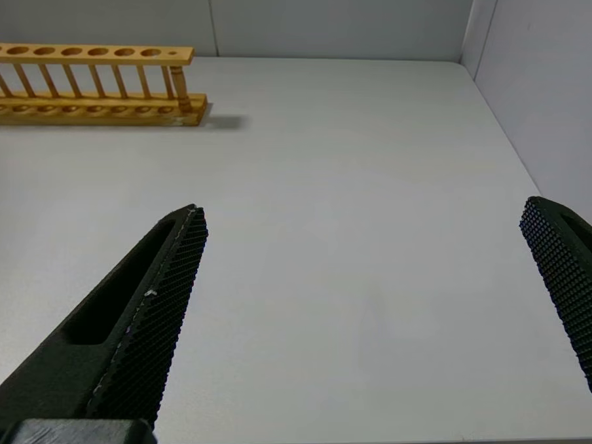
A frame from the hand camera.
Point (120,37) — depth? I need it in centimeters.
Approx. 72.6 centimeters
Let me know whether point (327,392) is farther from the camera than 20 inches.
No
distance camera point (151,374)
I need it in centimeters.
Approx. 8.0 centimeters
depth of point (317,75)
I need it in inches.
Approx. 28.2 inches
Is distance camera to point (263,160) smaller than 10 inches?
No
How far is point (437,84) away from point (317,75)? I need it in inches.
Approx. 7.9 inches
